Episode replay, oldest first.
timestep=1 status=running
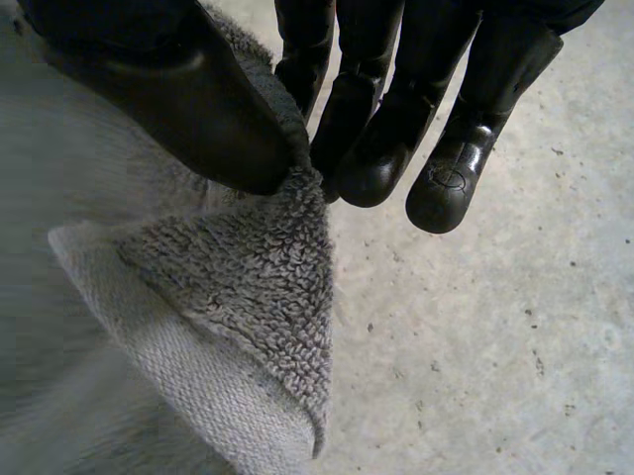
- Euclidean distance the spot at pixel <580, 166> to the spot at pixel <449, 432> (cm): 82.8
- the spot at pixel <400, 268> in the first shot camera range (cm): 77.3
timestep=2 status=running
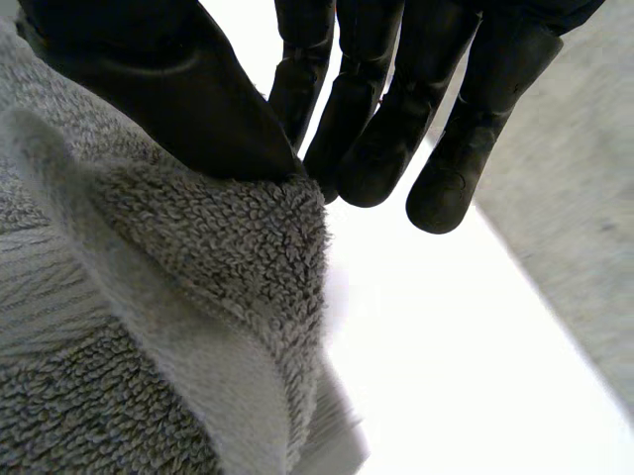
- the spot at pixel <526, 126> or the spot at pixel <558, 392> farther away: spot at pixel <526, 126>
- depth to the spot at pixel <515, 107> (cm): 48.9
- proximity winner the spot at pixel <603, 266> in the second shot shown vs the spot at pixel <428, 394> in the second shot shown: spot at pixel <428, 394> in the second shot shown
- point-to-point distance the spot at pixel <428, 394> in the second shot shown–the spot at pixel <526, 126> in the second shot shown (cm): 38.1
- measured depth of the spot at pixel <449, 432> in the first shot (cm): 68.6
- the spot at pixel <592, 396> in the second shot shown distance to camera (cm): 42.9
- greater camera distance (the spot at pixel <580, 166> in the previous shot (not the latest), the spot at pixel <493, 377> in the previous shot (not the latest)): spot at pixel <580, 166> in the previous shot (not the latest)
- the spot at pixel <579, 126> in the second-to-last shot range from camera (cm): 112.8
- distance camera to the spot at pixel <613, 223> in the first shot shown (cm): 102.2
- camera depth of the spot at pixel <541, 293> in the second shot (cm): 50.5
